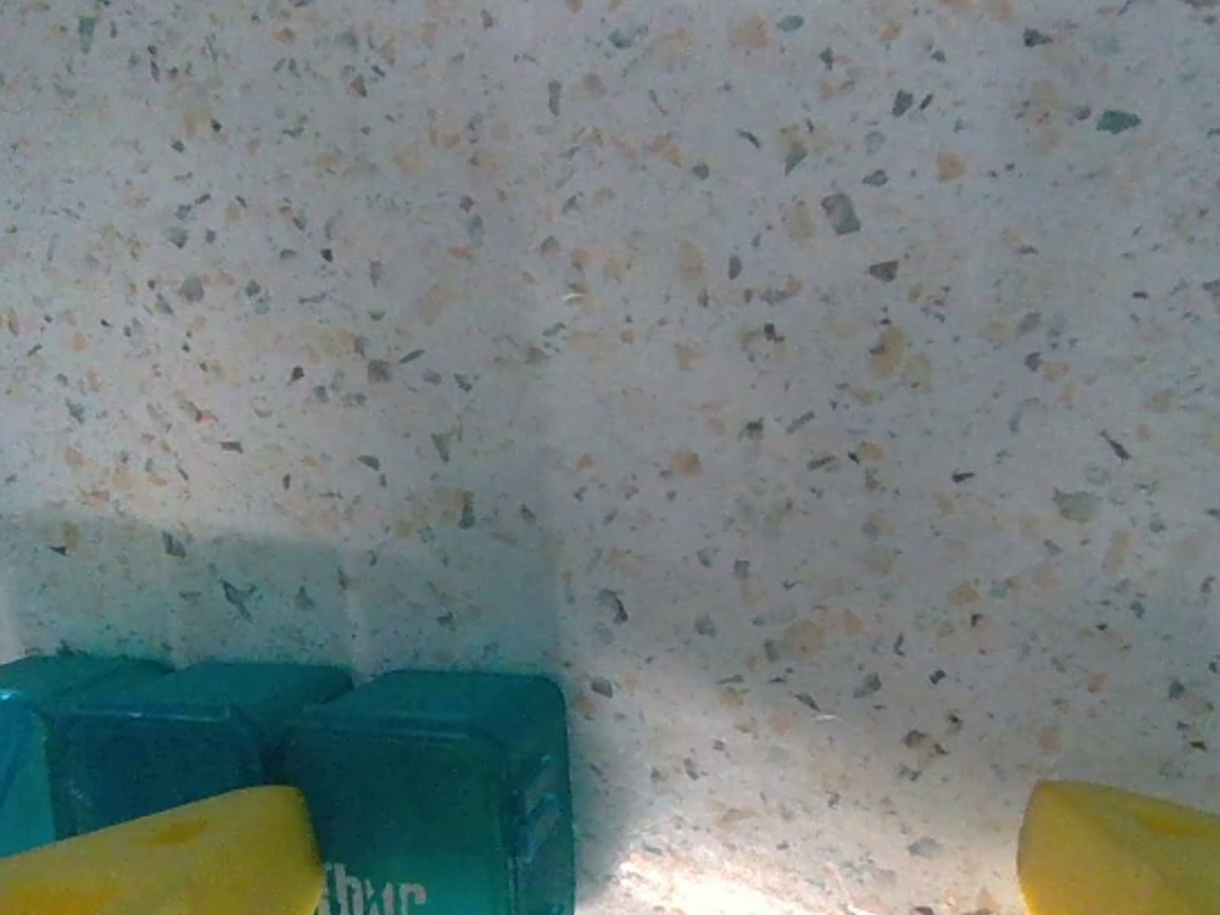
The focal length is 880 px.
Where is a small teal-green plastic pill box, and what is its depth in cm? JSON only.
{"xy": [431, 774], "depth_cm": 9.2}
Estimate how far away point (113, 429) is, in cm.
12.1
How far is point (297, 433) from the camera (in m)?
0.114
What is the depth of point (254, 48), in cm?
10.9
